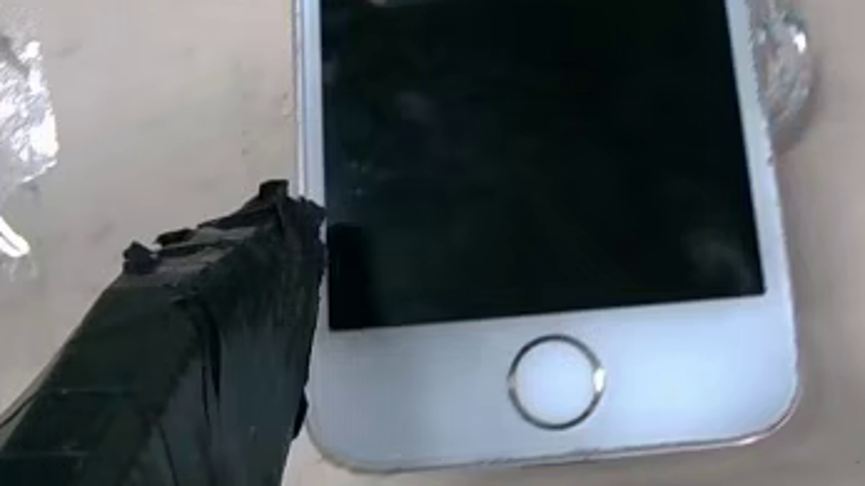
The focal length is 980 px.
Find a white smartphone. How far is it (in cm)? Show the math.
Pixel: (537, 148)
Endpoints: (296, 27), (747, 8)
Span in the image = sqrt((747 - 296)^2 + (27 - 8)^2) = 451 px
Real span: about 5.9 cm
Distance from the camera = focal length * real span / span in the image = 980 * 5.9 / 451 = 12.8 cm
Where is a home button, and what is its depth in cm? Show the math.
Pixel: (557, 377)
Endpoints: (522, 349), (588, 414)
Span in the image = sqrt((588 - 522)^2 + (414 - 349)^2) = 93 px
Real span: about 1.1 cm
Distance from the camera = focal length * real span / span in the image = 980 * 1.1 / 93 = 11.6 cm
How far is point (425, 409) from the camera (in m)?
0.115
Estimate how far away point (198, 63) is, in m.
0.131
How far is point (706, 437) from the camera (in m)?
0.116
